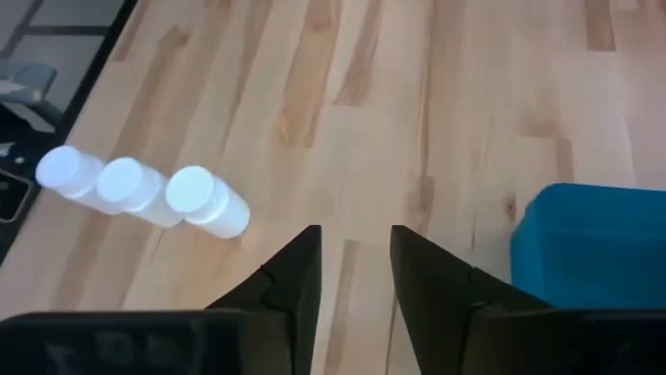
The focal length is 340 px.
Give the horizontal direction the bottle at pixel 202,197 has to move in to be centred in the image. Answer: right
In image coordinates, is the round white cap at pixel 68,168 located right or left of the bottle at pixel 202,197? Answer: left
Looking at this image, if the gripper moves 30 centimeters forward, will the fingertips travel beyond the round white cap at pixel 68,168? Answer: Yes.
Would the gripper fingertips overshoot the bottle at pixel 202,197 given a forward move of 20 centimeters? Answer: Yes.
